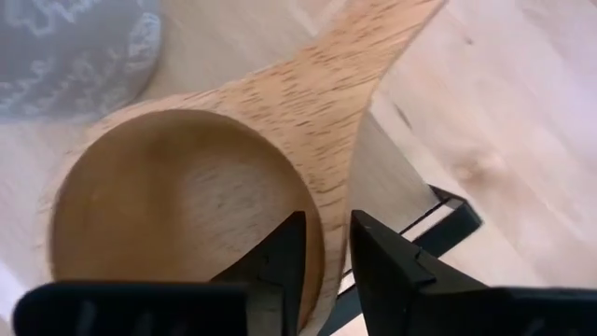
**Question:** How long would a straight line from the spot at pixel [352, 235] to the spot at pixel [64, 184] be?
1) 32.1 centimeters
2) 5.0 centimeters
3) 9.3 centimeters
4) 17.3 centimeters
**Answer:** 3

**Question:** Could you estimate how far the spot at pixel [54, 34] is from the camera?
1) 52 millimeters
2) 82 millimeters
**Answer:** 2

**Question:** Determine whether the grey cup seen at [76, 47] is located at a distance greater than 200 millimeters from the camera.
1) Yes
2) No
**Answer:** 2

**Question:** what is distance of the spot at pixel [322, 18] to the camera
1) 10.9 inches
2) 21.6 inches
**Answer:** 1

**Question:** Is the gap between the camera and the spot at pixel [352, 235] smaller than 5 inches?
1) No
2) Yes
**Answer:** 2

